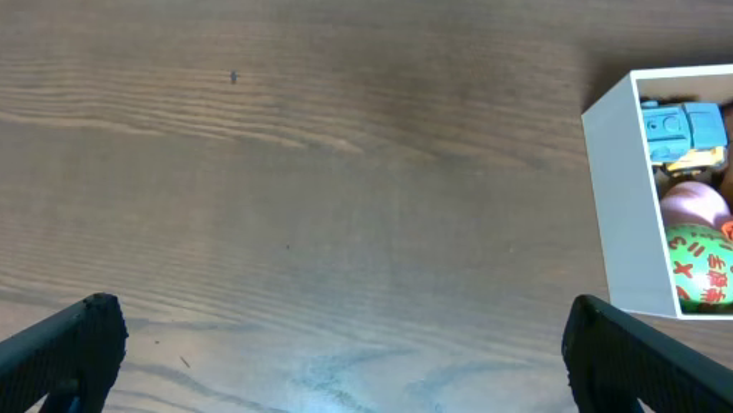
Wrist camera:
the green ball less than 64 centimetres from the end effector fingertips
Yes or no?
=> Yes.
